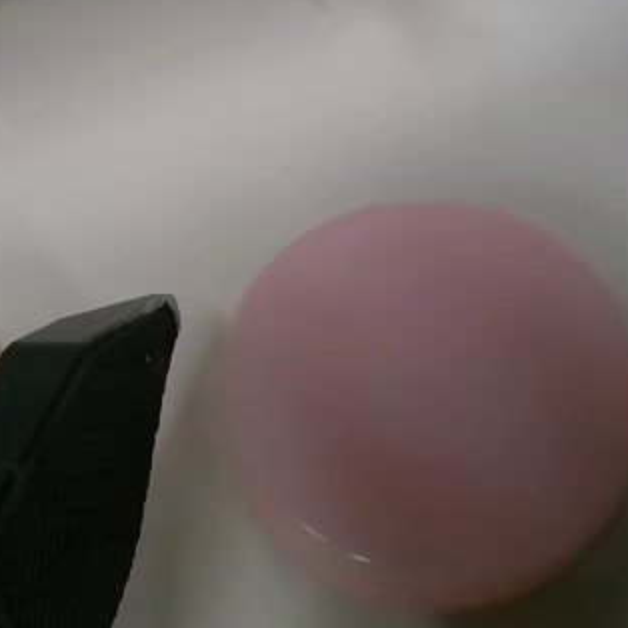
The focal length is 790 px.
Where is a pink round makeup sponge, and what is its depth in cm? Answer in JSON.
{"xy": [435, 427], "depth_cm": 8.9}
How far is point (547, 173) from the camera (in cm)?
13.2
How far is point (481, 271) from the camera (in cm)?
10.3
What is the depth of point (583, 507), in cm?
8.7
